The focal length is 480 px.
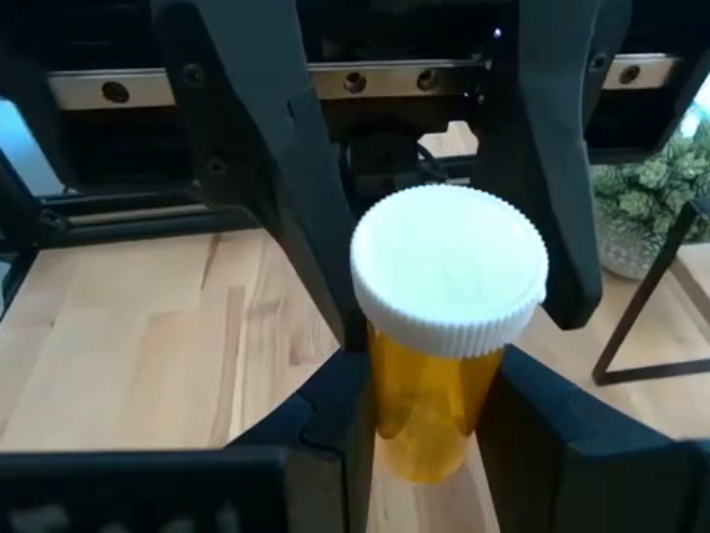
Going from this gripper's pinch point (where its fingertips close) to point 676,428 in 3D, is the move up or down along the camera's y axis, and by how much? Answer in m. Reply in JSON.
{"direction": "down", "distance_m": 0.103}

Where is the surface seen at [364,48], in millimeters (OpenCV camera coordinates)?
(2, -51, 112)

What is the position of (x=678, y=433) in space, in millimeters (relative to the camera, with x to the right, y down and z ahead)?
(240, 124, 341)

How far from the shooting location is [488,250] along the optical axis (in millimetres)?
64

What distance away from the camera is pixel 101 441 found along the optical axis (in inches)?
14.62

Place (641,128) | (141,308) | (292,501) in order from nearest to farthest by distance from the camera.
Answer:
(292,501) < (641,128) < (141,308)

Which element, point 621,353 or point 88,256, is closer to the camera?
point 621,353

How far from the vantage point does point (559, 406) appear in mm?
68

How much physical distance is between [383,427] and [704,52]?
125 millimetres

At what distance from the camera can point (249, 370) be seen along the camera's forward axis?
406 mm

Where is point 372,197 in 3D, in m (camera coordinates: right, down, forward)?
(0.005, -0.019, 0.135)

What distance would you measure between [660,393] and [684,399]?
17 millimetres

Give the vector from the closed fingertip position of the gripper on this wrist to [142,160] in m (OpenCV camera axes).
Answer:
(-0.074, -0.048, 0.025)

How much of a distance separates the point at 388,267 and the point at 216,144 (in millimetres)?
72

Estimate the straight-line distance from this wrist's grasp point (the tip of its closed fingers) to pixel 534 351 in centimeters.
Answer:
32.5

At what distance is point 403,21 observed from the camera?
0.356 ft

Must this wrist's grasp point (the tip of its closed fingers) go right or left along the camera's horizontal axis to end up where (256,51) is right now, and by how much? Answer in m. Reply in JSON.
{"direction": "left", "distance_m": 0.035}

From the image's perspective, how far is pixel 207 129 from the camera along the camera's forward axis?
11.4 centimetres

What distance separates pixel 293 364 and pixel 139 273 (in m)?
0.21

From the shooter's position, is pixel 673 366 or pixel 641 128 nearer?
pixel 641 128

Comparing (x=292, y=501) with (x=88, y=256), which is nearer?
(x=292, y=501)

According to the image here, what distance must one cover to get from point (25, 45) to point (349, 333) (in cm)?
9.8

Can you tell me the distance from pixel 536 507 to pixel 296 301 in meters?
0.40

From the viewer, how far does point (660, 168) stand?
1.166ft

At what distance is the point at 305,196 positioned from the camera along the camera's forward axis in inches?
3.78

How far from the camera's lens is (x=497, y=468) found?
82 mm

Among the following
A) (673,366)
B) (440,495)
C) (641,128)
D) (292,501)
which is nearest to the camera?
(292,501)
